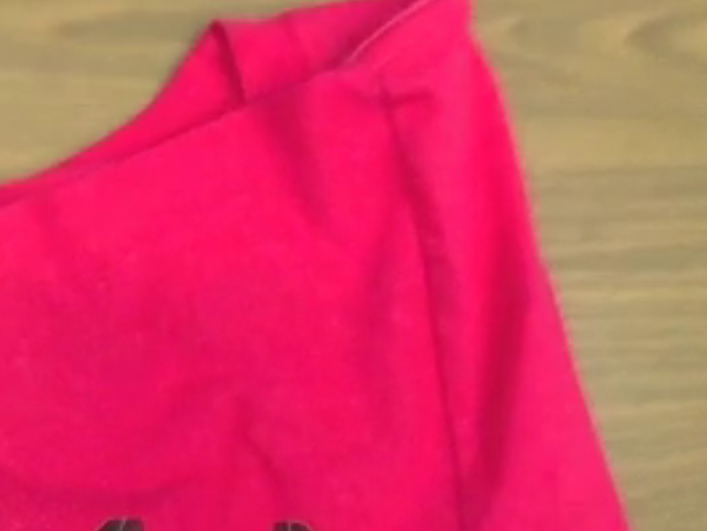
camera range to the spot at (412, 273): 0.33 meters
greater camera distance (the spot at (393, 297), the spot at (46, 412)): the spot at (393, 297)
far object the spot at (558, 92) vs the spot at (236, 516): the spot at (558, 92)
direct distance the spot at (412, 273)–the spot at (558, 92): 0.08 meters
